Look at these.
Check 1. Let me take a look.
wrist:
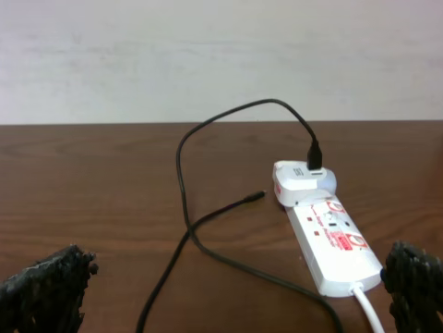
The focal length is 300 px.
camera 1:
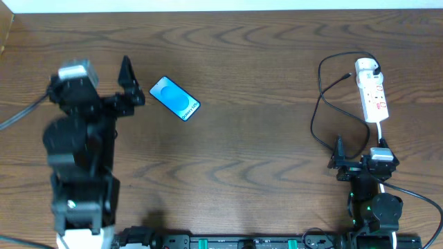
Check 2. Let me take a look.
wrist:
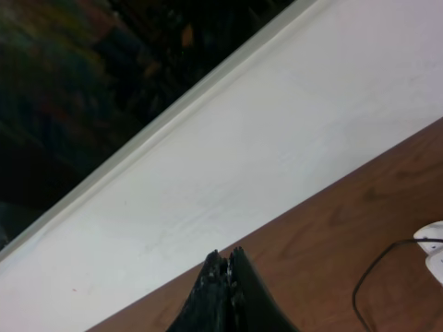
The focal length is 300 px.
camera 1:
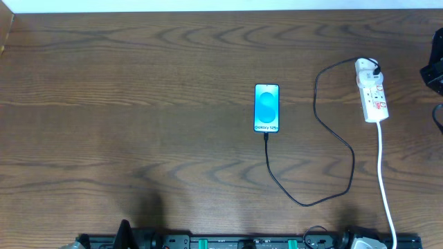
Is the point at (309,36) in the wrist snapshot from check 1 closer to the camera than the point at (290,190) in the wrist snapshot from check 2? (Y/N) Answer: Y
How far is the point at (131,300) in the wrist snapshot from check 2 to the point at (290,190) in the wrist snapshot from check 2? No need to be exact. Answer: 571 millimeters
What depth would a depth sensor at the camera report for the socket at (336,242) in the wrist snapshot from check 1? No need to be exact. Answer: 295 millimeters
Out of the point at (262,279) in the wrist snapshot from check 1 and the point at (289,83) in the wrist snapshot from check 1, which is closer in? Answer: the point at (262,279) in the wrist snapshot from check 1
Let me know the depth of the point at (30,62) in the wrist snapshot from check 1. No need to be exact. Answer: 534 millimeters
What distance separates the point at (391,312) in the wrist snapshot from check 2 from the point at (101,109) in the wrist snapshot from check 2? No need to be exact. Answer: 1045 millimeters
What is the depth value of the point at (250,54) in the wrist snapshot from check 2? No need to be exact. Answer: 506 millimeters
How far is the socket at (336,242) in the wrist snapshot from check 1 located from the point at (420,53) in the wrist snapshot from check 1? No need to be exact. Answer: 488 millimeters
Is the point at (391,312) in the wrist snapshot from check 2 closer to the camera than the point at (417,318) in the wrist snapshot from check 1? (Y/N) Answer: N
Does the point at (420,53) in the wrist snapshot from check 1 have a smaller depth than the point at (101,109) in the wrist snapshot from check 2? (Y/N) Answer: Y
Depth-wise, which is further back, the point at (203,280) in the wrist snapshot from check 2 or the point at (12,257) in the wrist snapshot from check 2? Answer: the point at (12,257) in the wrist snapshot from check 2
